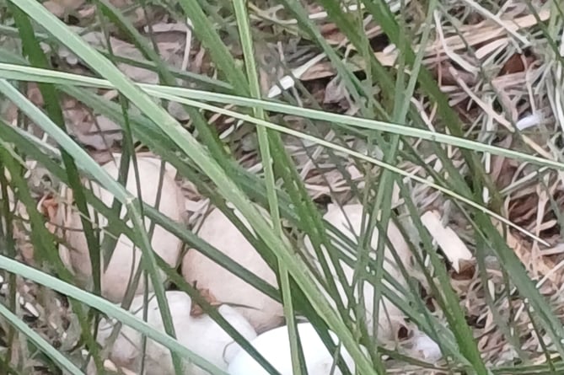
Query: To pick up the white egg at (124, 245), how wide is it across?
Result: 4.3cm
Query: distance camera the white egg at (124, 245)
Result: 53.8cm
